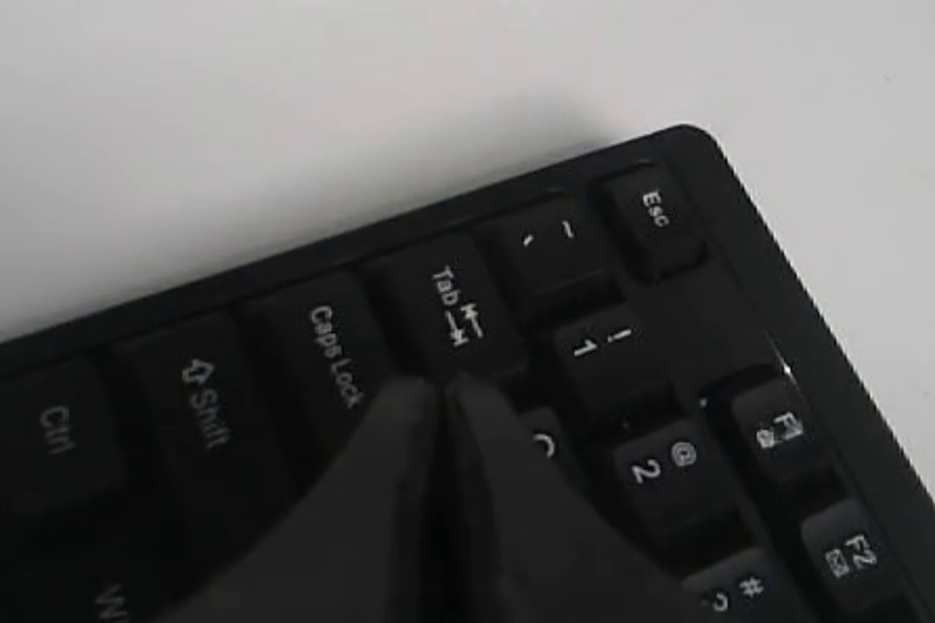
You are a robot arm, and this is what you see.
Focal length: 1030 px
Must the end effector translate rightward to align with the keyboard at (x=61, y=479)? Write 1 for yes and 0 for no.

0

